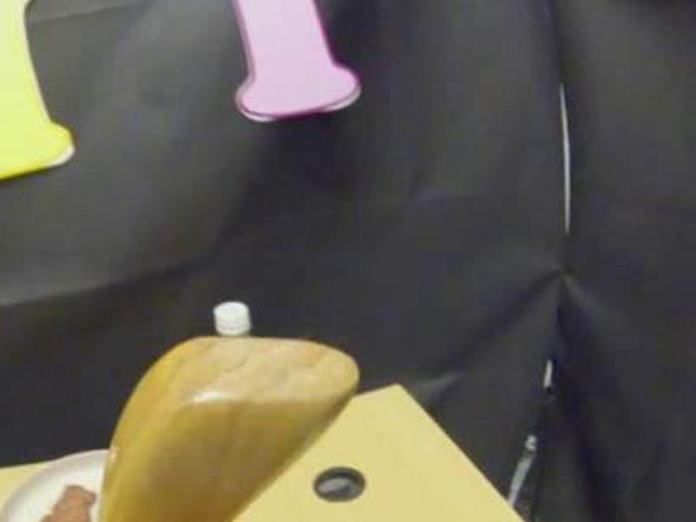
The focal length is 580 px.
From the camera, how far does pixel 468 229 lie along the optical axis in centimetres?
87.3

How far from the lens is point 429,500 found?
0.519 m

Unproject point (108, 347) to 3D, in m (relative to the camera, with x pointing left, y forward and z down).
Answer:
(0.311, 0.679, 0.129)

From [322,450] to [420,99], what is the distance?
0.554 metres

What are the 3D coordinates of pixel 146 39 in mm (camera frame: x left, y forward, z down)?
(227, 628, -322)

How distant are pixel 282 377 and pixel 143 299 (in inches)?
25.62

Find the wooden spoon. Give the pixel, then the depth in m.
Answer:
(217, 452), 0.083 m

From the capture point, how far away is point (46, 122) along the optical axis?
59.7 cm

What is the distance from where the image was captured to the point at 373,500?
0.523 meters

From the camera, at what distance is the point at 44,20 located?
1.869 ft

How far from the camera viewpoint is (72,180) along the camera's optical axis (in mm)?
622

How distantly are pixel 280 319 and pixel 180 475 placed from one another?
2.305ft

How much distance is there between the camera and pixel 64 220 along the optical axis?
624 millimetres

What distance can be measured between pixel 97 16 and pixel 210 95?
18.6cm

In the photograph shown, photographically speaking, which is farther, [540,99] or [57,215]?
[540,99]

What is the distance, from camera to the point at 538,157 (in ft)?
2.922

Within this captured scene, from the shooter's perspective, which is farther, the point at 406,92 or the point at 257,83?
the point at 406,92

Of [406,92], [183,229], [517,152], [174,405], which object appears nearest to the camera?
[174,405]
